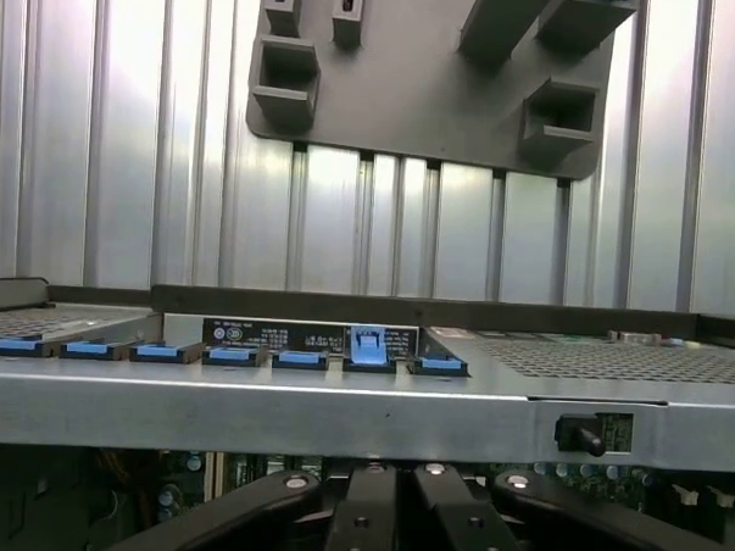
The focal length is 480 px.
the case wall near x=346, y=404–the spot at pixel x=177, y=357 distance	5.2 centimetres
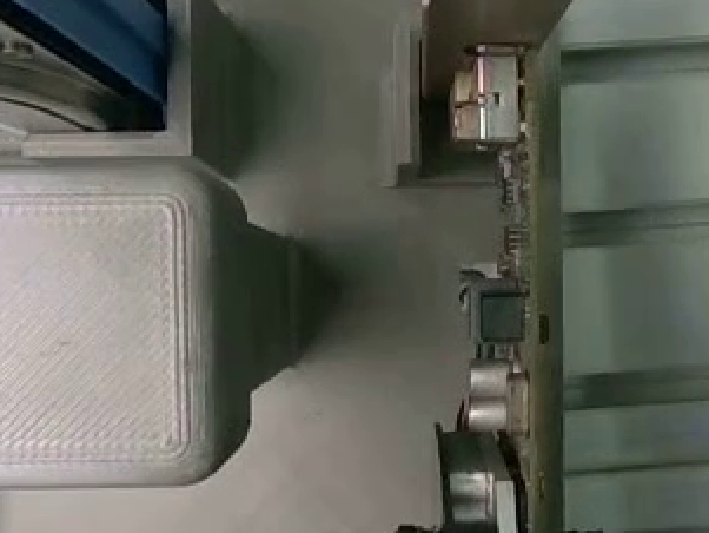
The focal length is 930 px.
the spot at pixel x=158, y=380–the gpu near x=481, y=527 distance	7.5 centimetres
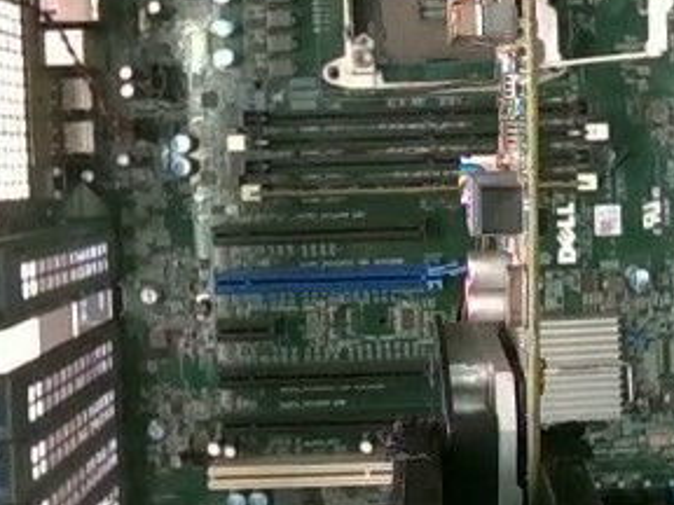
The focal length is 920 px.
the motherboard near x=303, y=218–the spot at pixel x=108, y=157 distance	8.5 centimetres
